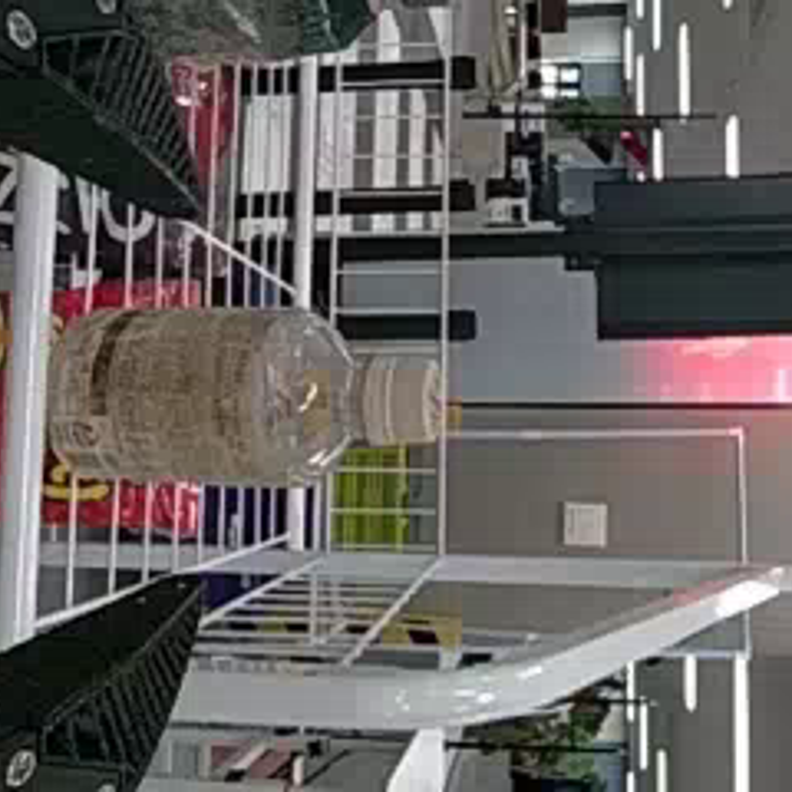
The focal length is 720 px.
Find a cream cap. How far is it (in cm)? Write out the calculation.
Pixel: (404, 400)
Edges: (404, 361), (404, 443)
Size in the image = 443 - 361 = 82 px
Actual size ≈ 2.8 cm
Depth = focal length * actual size / size in the image = 720 * 2.8 / 82 = 24.6 cm
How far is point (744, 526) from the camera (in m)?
2.003
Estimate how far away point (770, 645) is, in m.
1.956
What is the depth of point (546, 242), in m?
1.398
